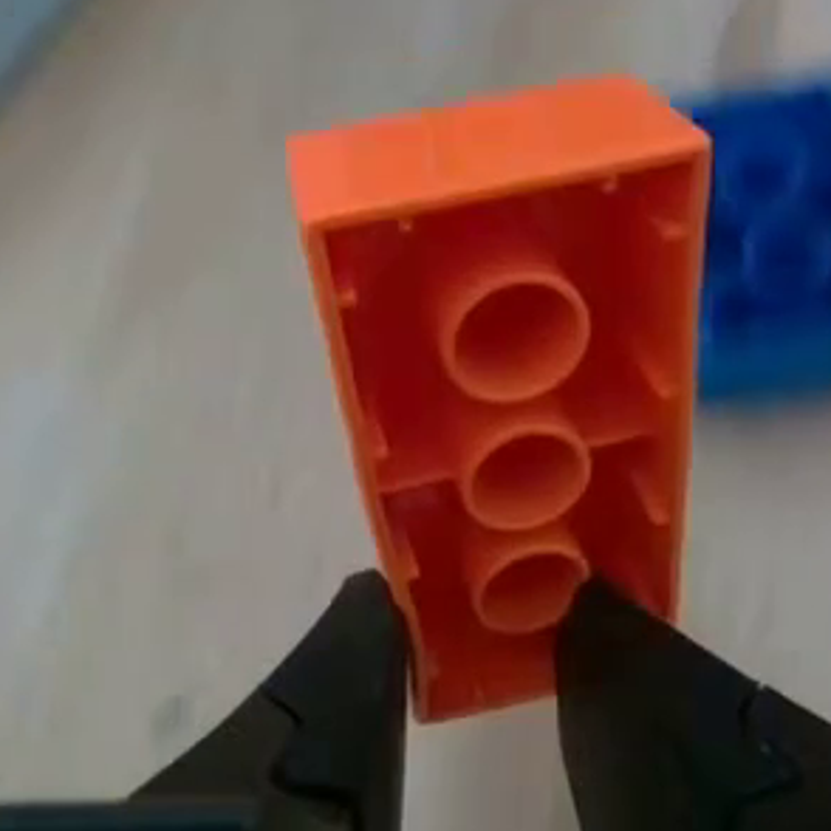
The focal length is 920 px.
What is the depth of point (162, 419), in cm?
17.9
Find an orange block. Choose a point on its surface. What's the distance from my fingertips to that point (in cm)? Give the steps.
Where the fingertips would meet: at (468, 606), depth ≈ 11.0 cm
Orange block: at (501, 377), depth ≈ 8.2 cm
Forward = object depth − fingertip depth = 8.2 − 11.0 = -2.8 cm
Right of the fingertips ≈ 0.1 cm
Down from the fingertips ≈ -2.5 cm
Total distance = √(forward² + right² + down²) = √((-2.8)² + 0.1² + (-2.5)²) = 3.8 cm
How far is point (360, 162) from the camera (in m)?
0.080
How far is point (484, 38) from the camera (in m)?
0.201
